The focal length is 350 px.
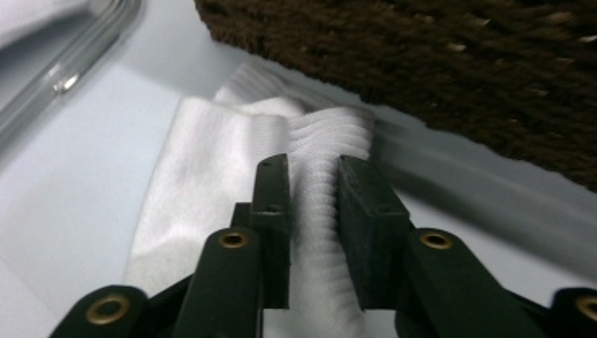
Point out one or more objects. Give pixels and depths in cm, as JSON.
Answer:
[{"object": "basket", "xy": [444, 57], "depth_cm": 11.2}]

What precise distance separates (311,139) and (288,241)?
0.043 metres

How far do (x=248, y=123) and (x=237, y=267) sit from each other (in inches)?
2.43

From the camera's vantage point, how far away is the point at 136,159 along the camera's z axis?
0.137 metres

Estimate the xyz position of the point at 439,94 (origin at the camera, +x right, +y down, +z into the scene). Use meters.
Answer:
(0.049, -0.026, 0.123)

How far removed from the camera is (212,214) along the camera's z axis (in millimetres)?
100

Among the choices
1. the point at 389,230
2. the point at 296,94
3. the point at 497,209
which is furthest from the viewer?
the point at 296,94

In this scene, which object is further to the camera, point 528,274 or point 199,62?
point 199,62

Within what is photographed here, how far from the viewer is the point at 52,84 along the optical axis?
152 mm

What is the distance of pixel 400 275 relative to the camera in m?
0.074

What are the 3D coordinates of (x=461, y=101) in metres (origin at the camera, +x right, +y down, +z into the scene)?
(0.055, -0.023, 0.121)

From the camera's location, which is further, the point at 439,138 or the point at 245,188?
the point at 439,138

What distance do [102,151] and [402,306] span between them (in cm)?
12.6

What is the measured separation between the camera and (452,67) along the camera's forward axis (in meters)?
0.114

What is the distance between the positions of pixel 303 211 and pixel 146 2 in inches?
5.92

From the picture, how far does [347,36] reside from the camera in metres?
0.124

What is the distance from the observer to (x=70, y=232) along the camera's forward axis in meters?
0.124

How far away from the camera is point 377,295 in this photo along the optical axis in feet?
0.250
